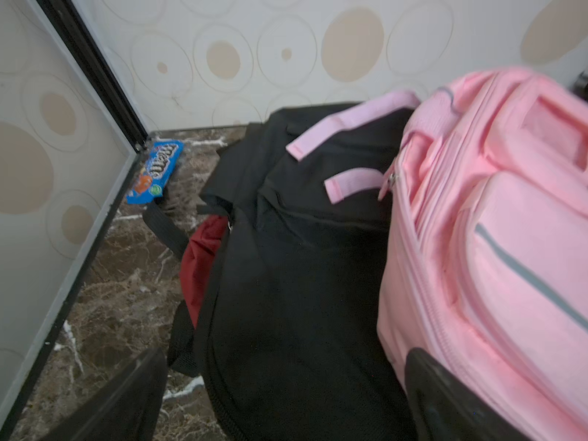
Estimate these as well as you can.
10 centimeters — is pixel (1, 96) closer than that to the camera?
No.
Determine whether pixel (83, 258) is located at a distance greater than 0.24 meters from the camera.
Yes.
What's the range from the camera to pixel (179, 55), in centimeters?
Approx. 40.6 centimeters.
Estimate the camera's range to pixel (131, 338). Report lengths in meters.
Approx. 0.261 meters.
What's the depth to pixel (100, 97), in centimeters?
Approx. 41.3 centimeters.
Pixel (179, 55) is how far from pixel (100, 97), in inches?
Approx. 6.1 inches.
